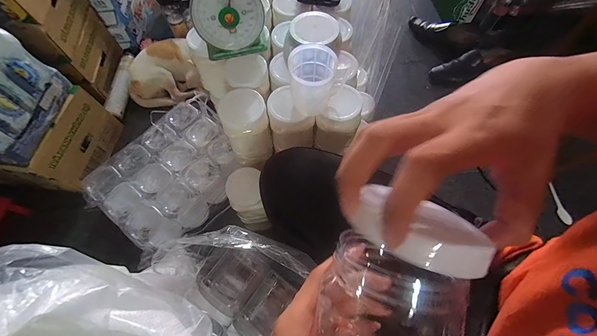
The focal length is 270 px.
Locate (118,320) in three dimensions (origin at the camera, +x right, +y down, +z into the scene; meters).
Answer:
(-0.152, 0.129, 0.232)

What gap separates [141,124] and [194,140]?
1.303ft

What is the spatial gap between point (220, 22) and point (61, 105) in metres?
0.58

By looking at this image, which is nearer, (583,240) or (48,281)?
(48,281)

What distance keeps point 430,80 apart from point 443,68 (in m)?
0.06

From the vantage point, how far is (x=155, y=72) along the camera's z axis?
1.00 metres

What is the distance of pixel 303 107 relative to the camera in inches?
20.94

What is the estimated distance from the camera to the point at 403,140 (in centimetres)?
16.0

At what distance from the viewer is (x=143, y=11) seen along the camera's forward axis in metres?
1.22

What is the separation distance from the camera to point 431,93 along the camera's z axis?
42.26 inches

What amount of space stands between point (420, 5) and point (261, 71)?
1.10 metres

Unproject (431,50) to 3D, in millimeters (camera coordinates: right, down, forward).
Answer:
(565, -499, 1163)

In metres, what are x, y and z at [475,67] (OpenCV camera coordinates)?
(0.684, -0.388, 1.062)

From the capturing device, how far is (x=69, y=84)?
2.576ft

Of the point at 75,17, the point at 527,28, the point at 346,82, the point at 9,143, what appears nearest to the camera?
the point at 346,82

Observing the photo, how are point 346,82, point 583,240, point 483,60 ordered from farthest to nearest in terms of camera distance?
point 483,60 → point 346,82 → point 583,240

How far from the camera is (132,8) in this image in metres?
1.14

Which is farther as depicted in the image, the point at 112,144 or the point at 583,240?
the point at 112,144

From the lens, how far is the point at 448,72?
3.523 feet

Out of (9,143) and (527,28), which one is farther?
(527,28)

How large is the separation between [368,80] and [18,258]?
91.3 cm

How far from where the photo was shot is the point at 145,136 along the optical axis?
33.56 inches
